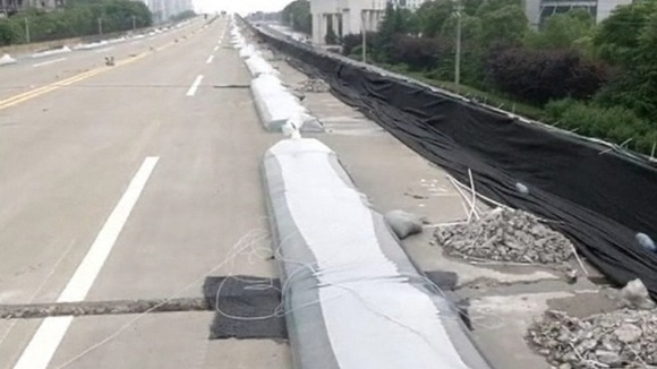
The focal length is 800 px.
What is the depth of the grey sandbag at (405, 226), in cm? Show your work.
Edge pixels: (394, 209), (411, 235)
Real size ~ 30.9 cm
Apparent size = sqrt((411 - 394)**2 + (235 - 209)**2) = 31 px
Distance = focal length * real size / apparent size = 800 * 30.9 / 31 = 797.4 cm
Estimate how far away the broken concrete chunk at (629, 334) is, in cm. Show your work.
Edge pixels: (613, 332), (641, 332)
Real size ~ 17.5 cm
Apparent size = 641 - 613 = 28 px
Distance = focal length * real size / apparent size = 800 * 17.5 / 28 = 500.0 cm
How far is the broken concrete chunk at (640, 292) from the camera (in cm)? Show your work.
Edge pixels: (634, 279), (651, 308)
Real size ~ 26.1 cm
Apparent size = sqrt((651 - 634)**2 + (308 - 279)**2) = 34 px
Distance = focal length * real size / apparent size = 800 * 26.1 / 34 = 614.1 cm
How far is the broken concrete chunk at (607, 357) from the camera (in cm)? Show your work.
Edge pixels: (596, 357), (623, 361)
Real size ~ 16.9 cm
Apparent size = sqrt((623 - 596)**2 + (361 - 357)**2) = 27 px
Distance = focal length * real size / apparent size = 800 * 16.9 / 27 = 500.7 cm
